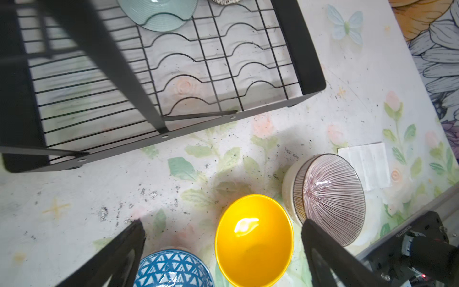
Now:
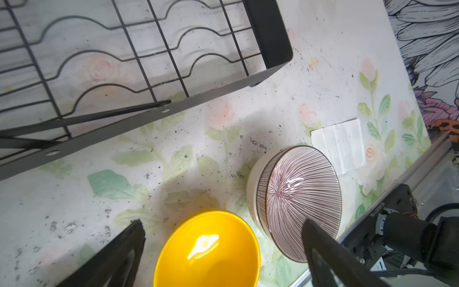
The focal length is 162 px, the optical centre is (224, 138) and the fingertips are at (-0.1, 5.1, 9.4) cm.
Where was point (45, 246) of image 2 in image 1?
[136, 205]
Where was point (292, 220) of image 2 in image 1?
[320, 218]
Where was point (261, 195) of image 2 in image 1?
[297, 191]
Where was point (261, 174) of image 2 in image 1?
[296, 174]
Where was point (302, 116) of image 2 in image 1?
[330, 135]
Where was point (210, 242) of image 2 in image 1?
[250, 224]
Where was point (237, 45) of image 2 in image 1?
[280, 76]
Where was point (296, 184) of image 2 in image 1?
[325, 188]
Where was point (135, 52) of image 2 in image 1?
[210, 77]
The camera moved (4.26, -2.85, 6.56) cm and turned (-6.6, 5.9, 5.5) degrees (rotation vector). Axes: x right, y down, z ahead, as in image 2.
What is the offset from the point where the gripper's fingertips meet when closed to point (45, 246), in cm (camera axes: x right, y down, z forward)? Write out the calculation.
Same point in image 1: (136, 205)
Lens distortion: small
Corrected for the turn = (136, 205) rotated by (6.6, -5.9, -5.5) degrees = (124, 196)
Disparity in x = 124 − 45 = 79 px
Pixels from centre = 124 − 224 = -100 px
Depth = (focal length × move right − pixels from centre × move ahead) ÷ disparity = (162 × 4.26 − (-100) × 6.56) ÷ 79 = (690.12 − (-656)) ÷ 79 = 1346.12 ÷ 79 = 17.0 cm
Right of the camera ≈ -18.9 cm
Down from the camera ≈ 10.7 cm
From the fingertips = (right, down, depth) − fingertips = (-18.9, 10.7, 17.0) − (-0.1, 5.1, 9.4) = (-18.8, 5.6, 7.6) cm
Between the fingers? no
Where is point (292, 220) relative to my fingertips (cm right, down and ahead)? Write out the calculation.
Same point in image 1: (320, 218)
Lens distortion: small
Corrected for the turn = (320, 218) rotated by (6.6, -5.9, -5.5) degrees = (301, 185)
Disparity in y = 185 − 220 = -35 px
Pixels from centre = 185 − 138 = 47 px
Depth = (focal length × move down − pixels from centre × move ahead) ÷ disparity = (162 × (-2.85) − 47 × 6.56) ÷ (-35) = (-461.7 − 308.32) ÷ (-35) = -770.02 ÷ (-35) = 22.0 cm
Right of the camera ≈ 9.3 cm
Down from the camera ≈ 10.4 cm
From the fingertips = (right, down, depth) − fingertips = (9.3, 10.4, 22.0) − (-0.1, 5.1, 9.4) = (9.4, 5.3, 12.6) cm
Between the fingers? no
